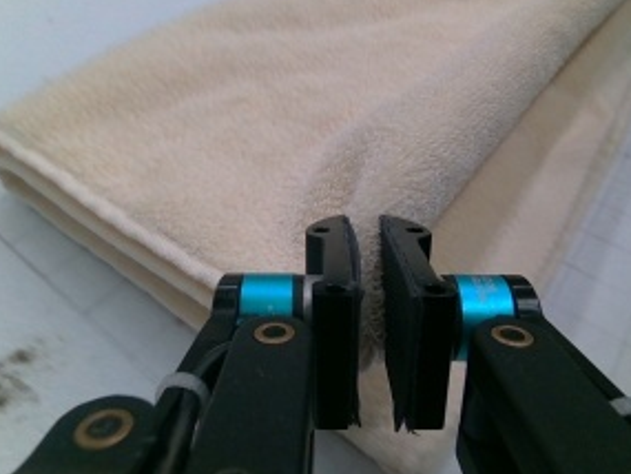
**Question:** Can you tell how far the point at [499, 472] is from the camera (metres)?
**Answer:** I'd estimate 0.07 metres.

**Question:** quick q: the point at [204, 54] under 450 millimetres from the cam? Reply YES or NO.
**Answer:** YES.

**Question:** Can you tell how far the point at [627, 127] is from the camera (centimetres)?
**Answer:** Depth: 23 centimetres.

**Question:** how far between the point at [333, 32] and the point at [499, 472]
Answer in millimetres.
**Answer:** My estimate is 231 millimetres.

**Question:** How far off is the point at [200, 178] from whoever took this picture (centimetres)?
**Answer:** About 17 centimetres from the camera.

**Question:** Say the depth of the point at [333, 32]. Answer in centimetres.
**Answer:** Maybe 25 centimetres.

